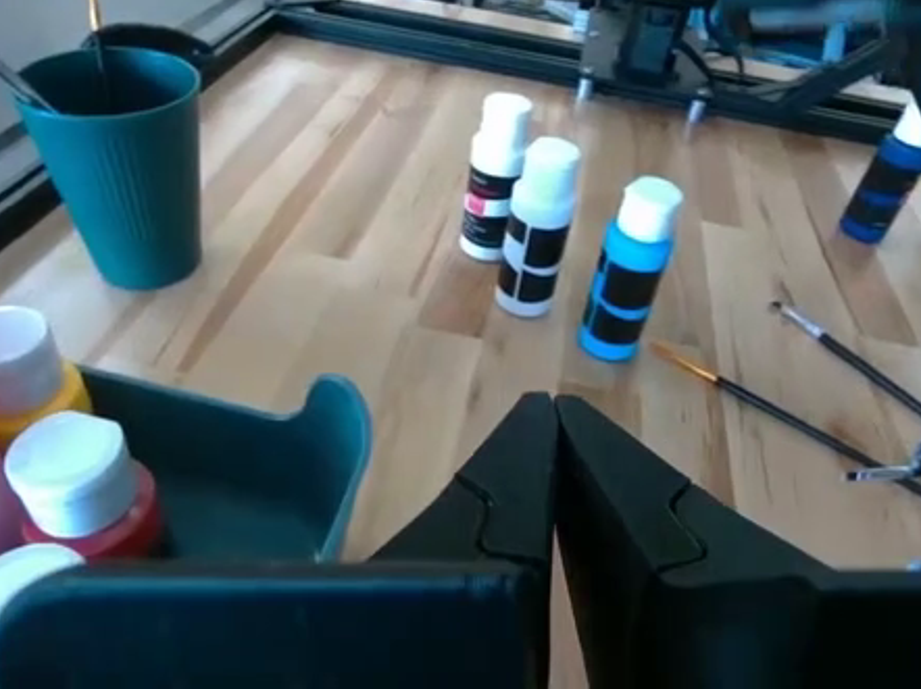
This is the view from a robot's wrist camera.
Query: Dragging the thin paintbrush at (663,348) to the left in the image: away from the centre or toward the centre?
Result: toward the centre
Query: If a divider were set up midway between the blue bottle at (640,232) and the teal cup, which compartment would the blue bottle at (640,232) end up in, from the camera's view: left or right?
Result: right
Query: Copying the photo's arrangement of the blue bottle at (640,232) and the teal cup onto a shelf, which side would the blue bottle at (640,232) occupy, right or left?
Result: right
